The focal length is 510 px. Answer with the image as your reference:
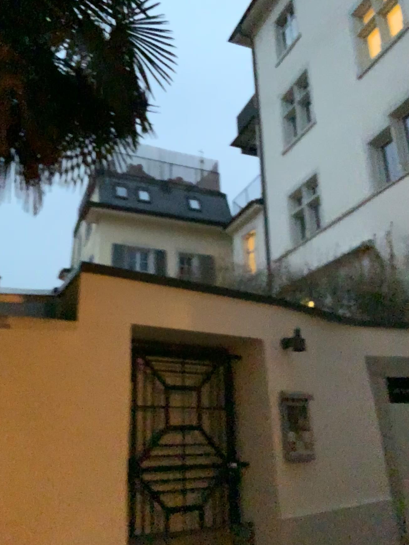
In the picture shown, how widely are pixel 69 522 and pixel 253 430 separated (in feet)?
6.26

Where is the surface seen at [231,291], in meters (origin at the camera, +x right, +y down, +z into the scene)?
(0.25, 0.17, 4.69)

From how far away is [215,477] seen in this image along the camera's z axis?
4479mm

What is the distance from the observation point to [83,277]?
3853 millimetres

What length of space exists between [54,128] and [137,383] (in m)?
2.17

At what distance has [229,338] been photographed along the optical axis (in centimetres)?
458

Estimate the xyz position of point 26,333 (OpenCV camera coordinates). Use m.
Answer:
(-1.21, 0.42, 3.45)

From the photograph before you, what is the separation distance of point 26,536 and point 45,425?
64 cm

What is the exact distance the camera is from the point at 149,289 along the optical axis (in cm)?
410

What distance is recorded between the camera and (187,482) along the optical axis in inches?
169

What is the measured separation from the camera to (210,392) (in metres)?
4.67

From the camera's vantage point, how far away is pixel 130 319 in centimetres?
389

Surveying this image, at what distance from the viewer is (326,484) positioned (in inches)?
177

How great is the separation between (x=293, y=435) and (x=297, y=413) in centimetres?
19

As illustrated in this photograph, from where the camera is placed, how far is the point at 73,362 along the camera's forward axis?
11.6 ft

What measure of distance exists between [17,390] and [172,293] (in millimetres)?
1438

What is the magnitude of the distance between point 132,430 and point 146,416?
0.58ft

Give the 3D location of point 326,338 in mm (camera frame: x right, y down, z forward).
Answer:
(1181, 641, 4932)
